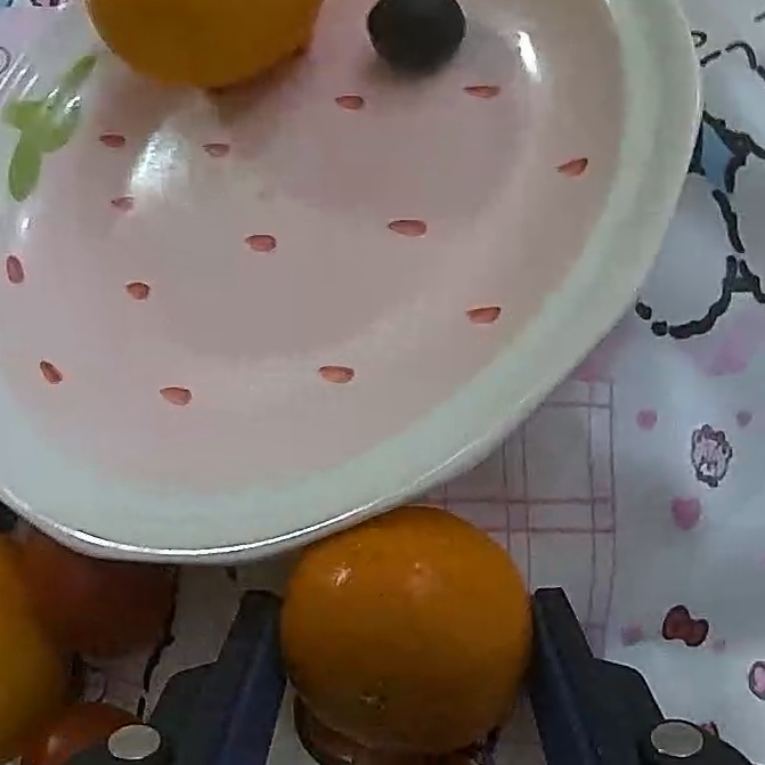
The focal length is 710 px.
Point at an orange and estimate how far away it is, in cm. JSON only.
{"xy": [405, 617], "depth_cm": 10.1}
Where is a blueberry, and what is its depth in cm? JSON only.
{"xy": [417, 25], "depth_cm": 15.0}
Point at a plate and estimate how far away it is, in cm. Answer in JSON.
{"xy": [227, 324], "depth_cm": 16.0}
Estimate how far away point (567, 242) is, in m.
0.125
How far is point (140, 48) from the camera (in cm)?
14.8
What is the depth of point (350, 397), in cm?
14.0
